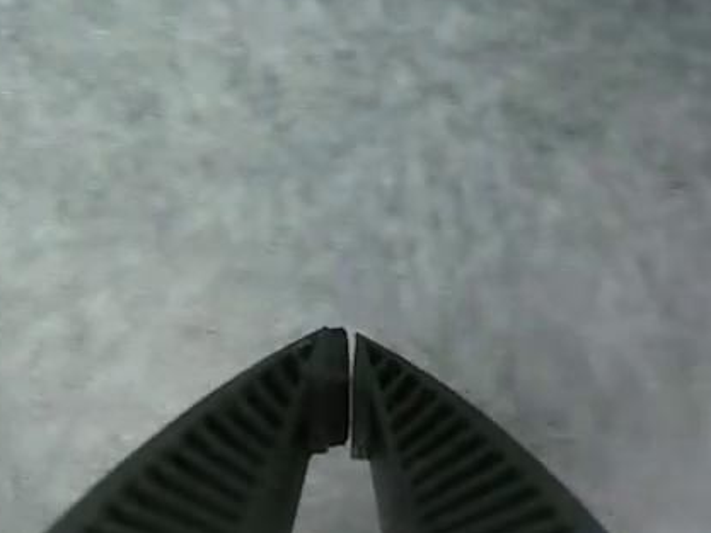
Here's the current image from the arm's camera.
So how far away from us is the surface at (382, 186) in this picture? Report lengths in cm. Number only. 22.1
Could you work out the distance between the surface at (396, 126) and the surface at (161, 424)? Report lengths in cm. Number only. 11.8
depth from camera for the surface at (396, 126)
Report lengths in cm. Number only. 21.6
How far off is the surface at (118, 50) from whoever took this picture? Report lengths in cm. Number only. 21.7
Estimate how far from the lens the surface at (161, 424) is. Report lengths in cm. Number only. 24.6
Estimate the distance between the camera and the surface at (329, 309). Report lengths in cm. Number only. 23.2
